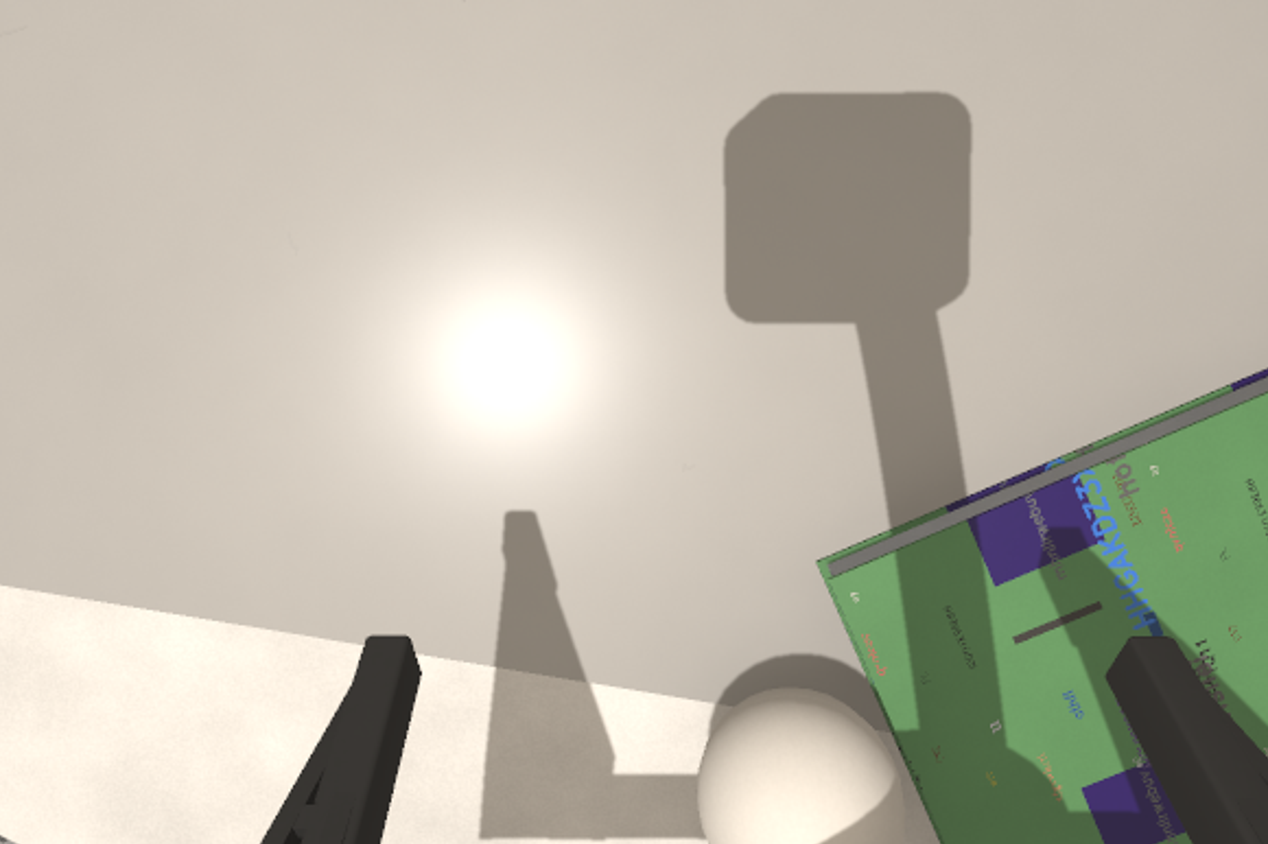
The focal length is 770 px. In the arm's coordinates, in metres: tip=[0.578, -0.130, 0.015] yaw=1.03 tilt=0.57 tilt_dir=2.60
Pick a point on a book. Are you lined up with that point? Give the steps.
Book: at (1201, 558)
Where the gripper would land: (720, 538)
Gap right in the picture ≈ 0.102 m
Gap up in the picture ≈ -0.001 m
Picture right, in the arm's axes = (cos(yaw), sin(yaw)) = (cos(1.03), sin(1.03)) = (0.515, 0.857)
Picture up, in the arm's axes = (-sin(yaw), cos(yaw)) = (-0.857, 0.515)
Move = gap right · picture right + gap up · picture up = 0.102 · (0.515, 0.857) + (-0.001) · (-0.857, 0.515) = (0.053, 0.087) m
New position = tip + move = (0.578, -0.130) + (0.053, 0.087) = (0.631, -0.043) m
Distance to move = √(0.053² + 0.087²) = 0.102 m
Lined up (within 0.02 m)? 0.102 ≥ 0.02, so no
